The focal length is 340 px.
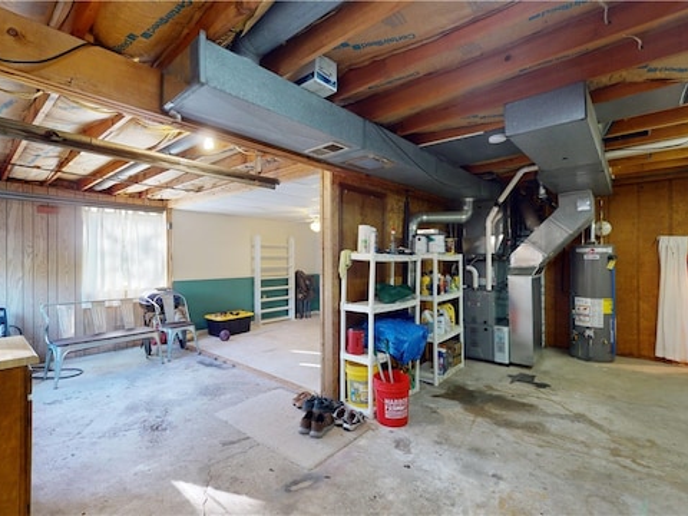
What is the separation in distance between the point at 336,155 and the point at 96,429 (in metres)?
2.84

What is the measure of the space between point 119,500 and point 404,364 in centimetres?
251

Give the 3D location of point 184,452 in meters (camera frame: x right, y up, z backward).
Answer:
(-1.12, -1.35, -2.32)

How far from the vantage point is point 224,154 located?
3369 mm

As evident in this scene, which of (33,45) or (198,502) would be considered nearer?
(33,45)

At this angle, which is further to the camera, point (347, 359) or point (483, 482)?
point (347, 359)

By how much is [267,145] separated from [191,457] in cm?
219

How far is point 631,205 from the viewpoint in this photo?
5.08 m

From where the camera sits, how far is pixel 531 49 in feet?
5.99

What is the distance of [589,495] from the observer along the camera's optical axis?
2039mm

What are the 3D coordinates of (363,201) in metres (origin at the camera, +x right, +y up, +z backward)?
(0.18, 0.58, -3.54)

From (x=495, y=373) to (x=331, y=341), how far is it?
2.17 metres

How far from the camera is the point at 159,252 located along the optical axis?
538 cm

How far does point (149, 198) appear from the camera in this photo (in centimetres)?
529

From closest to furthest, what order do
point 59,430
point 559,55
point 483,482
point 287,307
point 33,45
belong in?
1. point 33,45
2. point 559,55
3. point 483,482
4. point 59,430
5. point 287,307

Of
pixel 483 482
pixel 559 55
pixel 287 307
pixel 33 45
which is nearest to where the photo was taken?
pixel 33 45

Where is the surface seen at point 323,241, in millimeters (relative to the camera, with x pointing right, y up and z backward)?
(-205, 155, -3196)

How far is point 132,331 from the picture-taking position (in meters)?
4.29

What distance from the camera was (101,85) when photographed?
4.93 ft

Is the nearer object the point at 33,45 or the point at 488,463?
the point at 33,45

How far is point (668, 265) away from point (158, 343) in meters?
6.70

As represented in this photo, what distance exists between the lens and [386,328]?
119 inches

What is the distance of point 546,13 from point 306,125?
123 cm
